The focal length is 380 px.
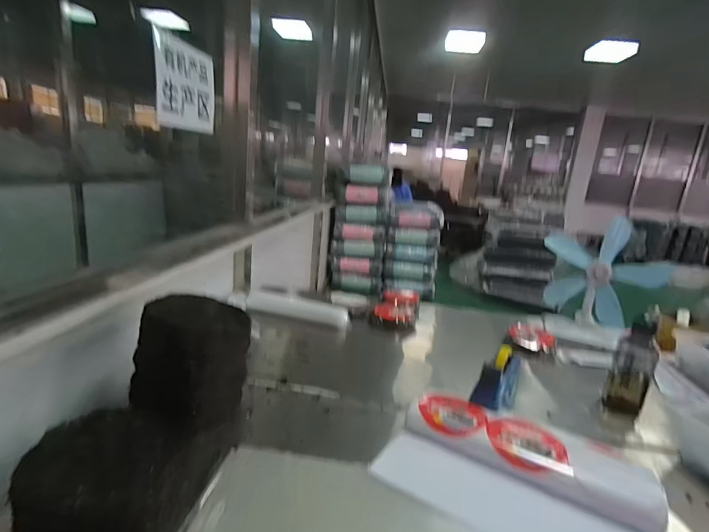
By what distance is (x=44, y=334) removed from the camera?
0.70m

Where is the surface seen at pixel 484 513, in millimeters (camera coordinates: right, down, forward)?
(273, 518, 799)

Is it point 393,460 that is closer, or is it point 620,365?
point 393,460

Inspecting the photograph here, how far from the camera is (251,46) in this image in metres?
1.38

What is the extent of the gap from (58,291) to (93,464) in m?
0.35

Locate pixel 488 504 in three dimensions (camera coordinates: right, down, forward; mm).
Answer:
(282, 500, 799)

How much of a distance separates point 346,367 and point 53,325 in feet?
2.74

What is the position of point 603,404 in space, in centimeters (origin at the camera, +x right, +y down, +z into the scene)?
(66.9, 37.1, 102.2)

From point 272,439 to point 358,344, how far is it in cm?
55.2

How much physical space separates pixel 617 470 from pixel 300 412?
0.63m

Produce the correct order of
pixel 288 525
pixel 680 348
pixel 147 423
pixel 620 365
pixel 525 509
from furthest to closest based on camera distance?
pixel 680 348 → pixel 620 365 → pixel 525 509 → pixel 147 423 → pixel 288 525

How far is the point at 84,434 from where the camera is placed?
0.62 m

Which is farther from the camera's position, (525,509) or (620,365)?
(620,365)

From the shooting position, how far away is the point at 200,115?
1158 millimetres

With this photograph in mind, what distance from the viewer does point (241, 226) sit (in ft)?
5.03

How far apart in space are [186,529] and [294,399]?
0.37 meters

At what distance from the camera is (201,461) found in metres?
0.70

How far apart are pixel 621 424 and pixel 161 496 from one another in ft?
3.54

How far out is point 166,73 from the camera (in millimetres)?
961

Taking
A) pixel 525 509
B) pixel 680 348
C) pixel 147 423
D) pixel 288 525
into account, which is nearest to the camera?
pixel 288 525

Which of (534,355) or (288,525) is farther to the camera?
(534,355)

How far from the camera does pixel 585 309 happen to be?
149.1 cm

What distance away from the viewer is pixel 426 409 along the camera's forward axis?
834 mm
